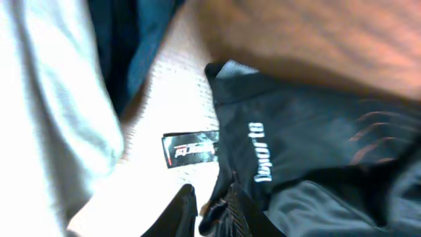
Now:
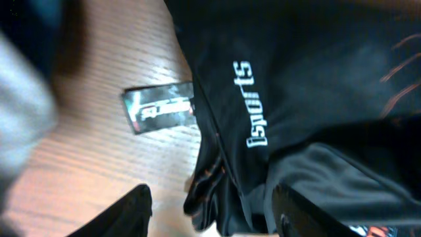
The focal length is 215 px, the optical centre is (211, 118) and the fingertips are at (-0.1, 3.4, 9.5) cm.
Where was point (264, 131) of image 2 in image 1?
[270, 170]
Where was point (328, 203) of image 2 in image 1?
[317, 228]
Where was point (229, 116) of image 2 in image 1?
[245, 159]
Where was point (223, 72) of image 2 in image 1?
[243, 129]
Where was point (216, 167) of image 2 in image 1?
[230, 196]
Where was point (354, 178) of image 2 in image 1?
[335, 209]
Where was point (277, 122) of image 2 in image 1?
[279, 164]
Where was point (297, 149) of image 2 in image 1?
[292, 184]
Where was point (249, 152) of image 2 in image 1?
[256, 185]
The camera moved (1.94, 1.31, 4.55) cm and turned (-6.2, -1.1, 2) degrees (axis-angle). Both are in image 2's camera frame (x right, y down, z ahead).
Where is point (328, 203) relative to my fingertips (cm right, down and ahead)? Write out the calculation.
In image 1: (317, 228)
Lens distortion: small
With the camera's turn undone = (317, 228) rotated by (6.2, 1.1, -2) degrees = (320, 197)
Parallax in x = 320 - 328 = -8 px, too small to triangulate
Depth by eye ≈ 15.0 cm
Right of the camera ≈ 8.3 cm
Down from the camera ≈ 6.0 cm
Offset = (right, down, depth) - fingertips = (8.3, 6.0, 15.0) - (-0.1, 3.4, 9.5) = (8.4, 2.6, 5.5) cm
Would closing now pinch that exact spot? no
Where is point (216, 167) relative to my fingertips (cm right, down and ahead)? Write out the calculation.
In image 1: (230, 196)
Lens distortion: small
With the camera's turn undone = (230, 196) rotated by (6.2, 1.1, -2) degrees = (236, 170)
Parallax in x = 236 - 216 = 20 px
Pixels from centre = 236 - 211 = 25 px
Depth = (focal length · move right - pixels from centre · move ahead) / parallax = (215 · 1.94 - 25 · 4.55) / 20 = (417.1 - 113.75) / 20 = 303.35 / 20 = 15.2 cm
Right of the camera = (x - centre x) · depth / focal length = (216 - 211) · 15.2 / 215 = 0.4 cm
Down from the camera = (y - centre y) · depth / focal length = (167 - 118) · 15.2 / 215 = 3.5 cm
Offset = (right, down, depth) - fingertips = (0.4, 3.5, 15.2) - (-0.1, 3.4, 9.5) = (0.5, 0.1, 5.7) cm
Would closing now pinch that exact spot? no
